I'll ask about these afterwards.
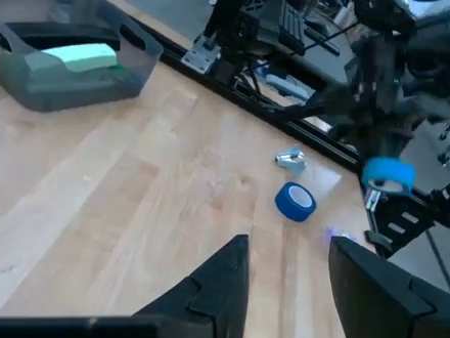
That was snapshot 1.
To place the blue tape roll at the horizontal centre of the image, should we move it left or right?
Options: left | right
left
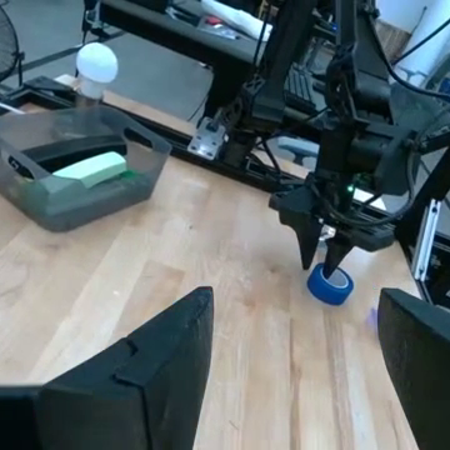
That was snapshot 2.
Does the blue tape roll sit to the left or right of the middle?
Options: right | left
right
